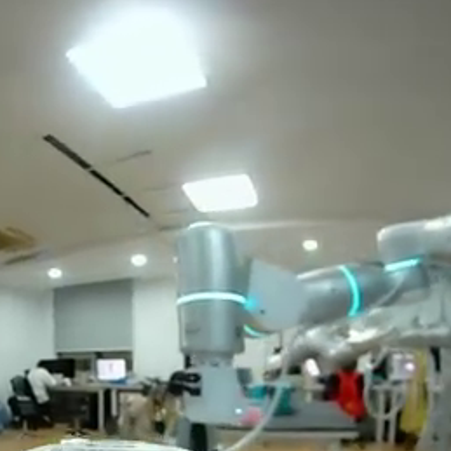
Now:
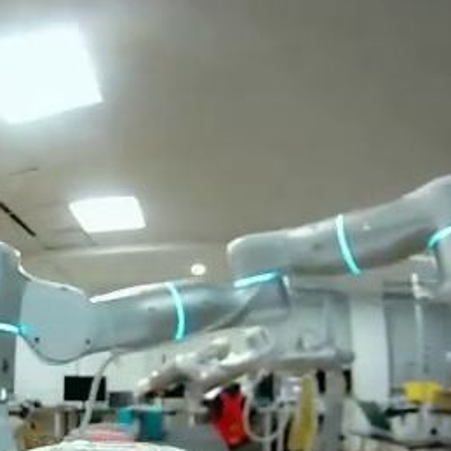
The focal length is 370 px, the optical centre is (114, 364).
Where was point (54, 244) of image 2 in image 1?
[169, 224]
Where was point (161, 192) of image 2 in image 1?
[271, 173]
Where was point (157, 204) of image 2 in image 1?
[269, 184]
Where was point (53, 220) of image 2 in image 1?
[166, 201]
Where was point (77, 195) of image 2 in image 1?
[190, 176]
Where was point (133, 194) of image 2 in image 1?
[245, 173]
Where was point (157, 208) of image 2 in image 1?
[269, 187]
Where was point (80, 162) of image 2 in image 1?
[192, 144]
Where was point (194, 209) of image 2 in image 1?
[304, 185]
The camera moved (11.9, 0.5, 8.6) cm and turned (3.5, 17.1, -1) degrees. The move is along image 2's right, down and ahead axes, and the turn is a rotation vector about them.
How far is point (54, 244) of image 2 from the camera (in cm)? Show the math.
Same point in image 1: (169, 224)
Lens distortion: too large to triangulate
Estimated depth ≈ 394.6 cm
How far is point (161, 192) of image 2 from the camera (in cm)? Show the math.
Same point in image 1: (271, 173)
Lens distortion: too large to triangulate
Estimated depth ≈ 285.6 cm
